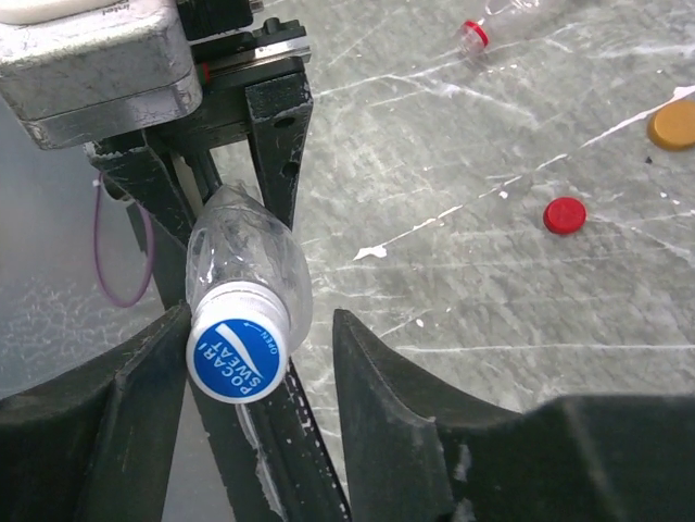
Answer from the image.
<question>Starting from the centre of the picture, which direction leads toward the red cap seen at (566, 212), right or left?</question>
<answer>right</answer>
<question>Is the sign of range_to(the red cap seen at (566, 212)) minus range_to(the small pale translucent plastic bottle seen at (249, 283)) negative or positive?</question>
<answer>positive</answer>
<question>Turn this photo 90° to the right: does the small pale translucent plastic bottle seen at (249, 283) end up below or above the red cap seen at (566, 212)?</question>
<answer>above</answer>
